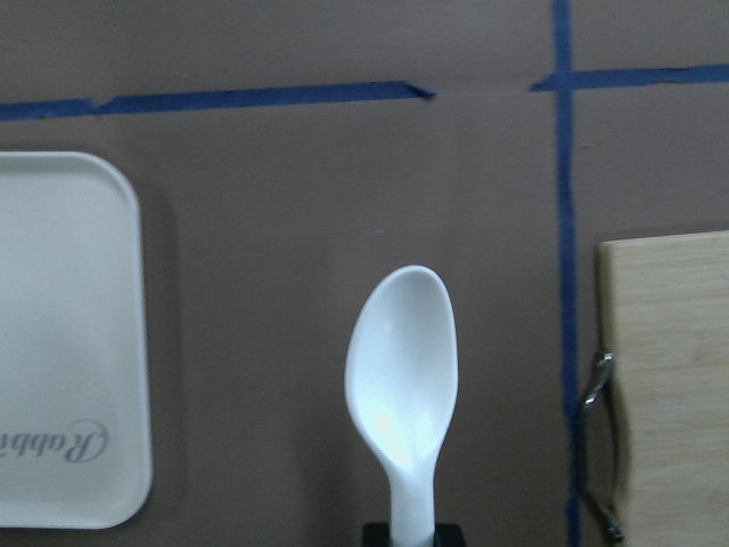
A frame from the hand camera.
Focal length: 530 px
(1) I want to know how far the point at column 662, row 357 is from the camera. Answer in a sentence.
Solution: The depth at the point at column 662, row 357 is 29.8 centimeters.
(2) Estimate the distance from the camera to the point at column 595, row 521. Answer in a sentence.
Solution: The camera is separated from the point at column 595, row 521 by 32.3 centimeters.
(3) Find the distance between the point at column 377, row 277 and the camera. Answer in a sentence.
Solution: In camera coordinates, the point at column 377, row 277 has a depth of 31.0 centimeters.
